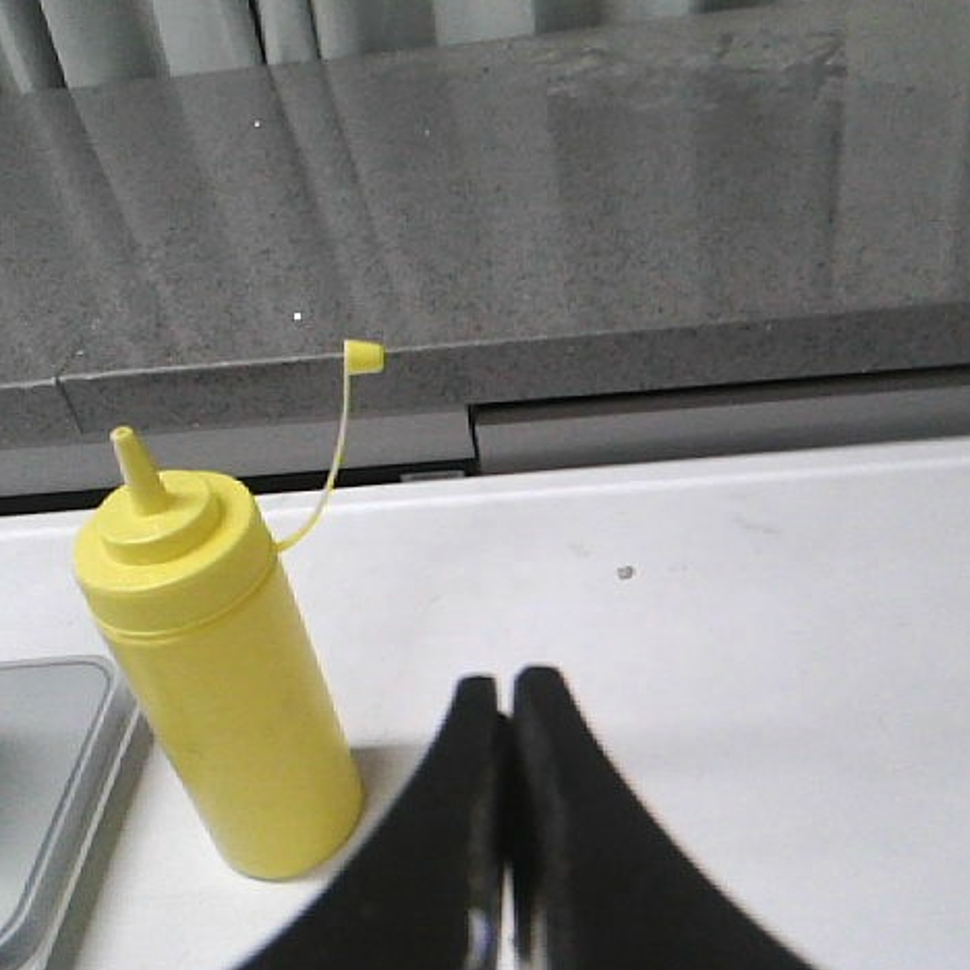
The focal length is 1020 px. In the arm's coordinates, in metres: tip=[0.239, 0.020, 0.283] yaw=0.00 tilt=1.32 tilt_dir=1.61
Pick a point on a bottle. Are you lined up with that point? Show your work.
Bottle: pixel (179, 573)
Going straight down, the gripper lands: below the image
Offset right in the image: about -0.121 m
Offset up in the image: about 0.162 m
Image right, in the arm's axes = (cos(yaw), sin(yaw)) = (cos(0.00), sin(0.00)) = (1.000, 0.000)
Image up, in the arm's axes = (-sin(yaw), cos(yaw)) = (0.000, 1.000)
Move = offset right * image right + offset up * image up = -0.121 * (1.000, 0.000) + 0.162 * (0.000, 1.000) = (-0.121, 0.162) m
New position = tip + move = (0.239, 0.020) + (-0.121, 0.162) = (0.118, 0.182) m
Distance to move = sqrt((-0.121)^2 + 0.162^2) = 0.202 m
Lined up (within 0.02 m)? 0.202 >= 0.02, so no
